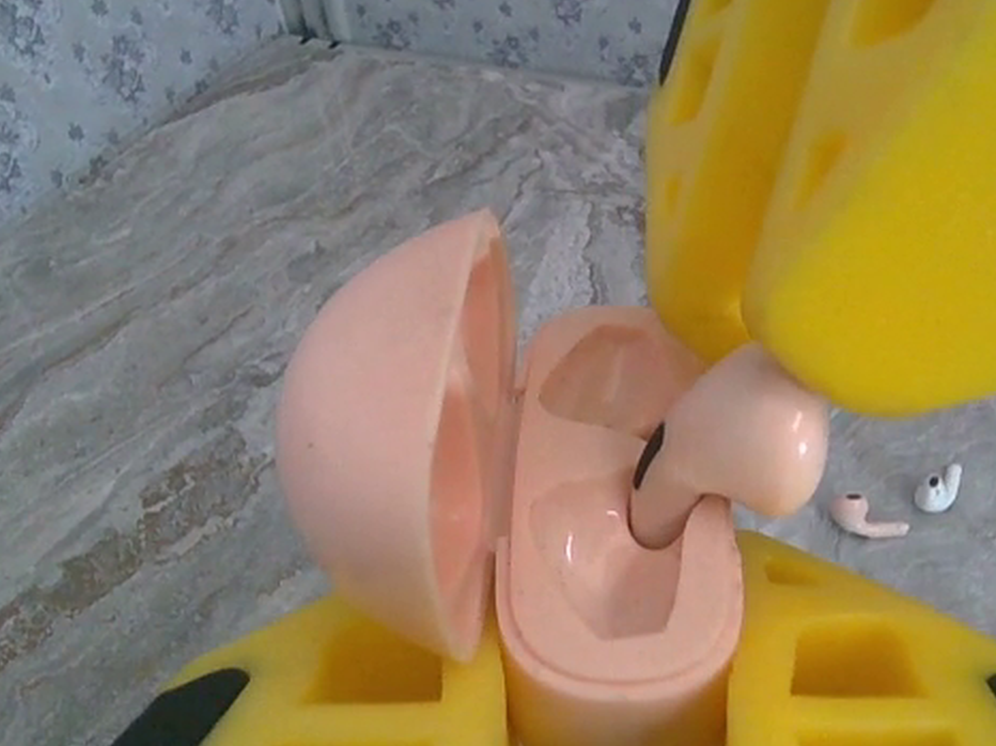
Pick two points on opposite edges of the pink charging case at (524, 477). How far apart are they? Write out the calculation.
Physical span ≈ 4.3 cm
Endpoints: (325, 308), (732, 655)
Apparent span = √((732 - 325)² + (655 - 308)²) = 535 px
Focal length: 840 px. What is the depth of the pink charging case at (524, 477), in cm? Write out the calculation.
Distance from the camera = focal length · physical span / apparent span = 840 · 4.3 / 535 = 6.8 cm
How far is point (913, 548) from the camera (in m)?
0.35
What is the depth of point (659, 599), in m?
0.07
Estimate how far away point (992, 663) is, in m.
0.07
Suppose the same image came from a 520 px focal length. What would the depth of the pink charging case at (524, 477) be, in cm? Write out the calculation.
Distance from the camera = focal length · physical span / apparent span = 520 · 4.3 / 535 = 4.2 cm
